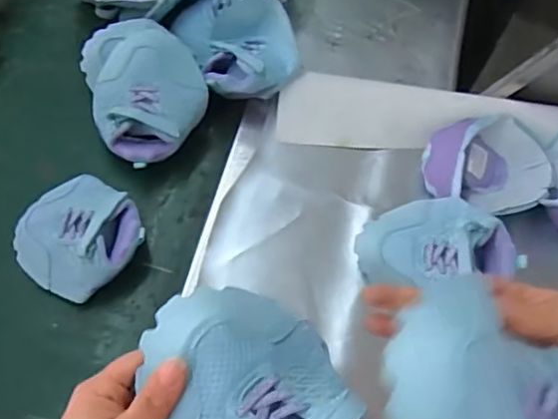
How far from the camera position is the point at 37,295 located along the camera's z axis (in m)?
0.61

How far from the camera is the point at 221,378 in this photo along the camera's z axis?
0.33 meters

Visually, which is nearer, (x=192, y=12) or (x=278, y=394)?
(x=278, y=394)

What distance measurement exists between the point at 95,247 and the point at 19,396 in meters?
0.17

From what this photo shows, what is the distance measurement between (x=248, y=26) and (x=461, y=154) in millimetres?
293

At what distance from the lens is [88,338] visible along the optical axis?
604 mm

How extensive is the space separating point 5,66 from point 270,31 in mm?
345

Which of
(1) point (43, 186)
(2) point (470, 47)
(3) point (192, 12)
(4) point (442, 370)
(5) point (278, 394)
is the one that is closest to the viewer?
(4) point (442, 370)

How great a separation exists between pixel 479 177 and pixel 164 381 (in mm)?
452

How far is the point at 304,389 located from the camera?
351 mm

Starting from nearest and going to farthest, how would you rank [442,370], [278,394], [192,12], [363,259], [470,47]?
[442,370], [278,394], [363,259], [192,12], [470,47]

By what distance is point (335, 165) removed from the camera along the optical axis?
2.294 ft

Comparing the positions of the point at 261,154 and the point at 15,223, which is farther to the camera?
the point at 261,154

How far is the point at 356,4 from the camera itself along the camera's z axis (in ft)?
2.69

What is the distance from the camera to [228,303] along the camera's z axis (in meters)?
0.36

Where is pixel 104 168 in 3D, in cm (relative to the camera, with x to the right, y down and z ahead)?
(-20.7, -4.9, 69.2)

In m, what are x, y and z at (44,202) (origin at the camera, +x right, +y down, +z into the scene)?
(-0.254, -0.008, 0.629)

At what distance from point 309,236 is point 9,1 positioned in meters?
0.51

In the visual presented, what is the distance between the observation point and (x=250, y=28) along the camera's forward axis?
714mm

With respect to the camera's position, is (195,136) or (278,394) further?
(195,136)

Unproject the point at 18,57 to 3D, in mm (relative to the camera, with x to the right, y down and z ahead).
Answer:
(-336, -196, 755)

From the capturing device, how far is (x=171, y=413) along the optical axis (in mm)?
330
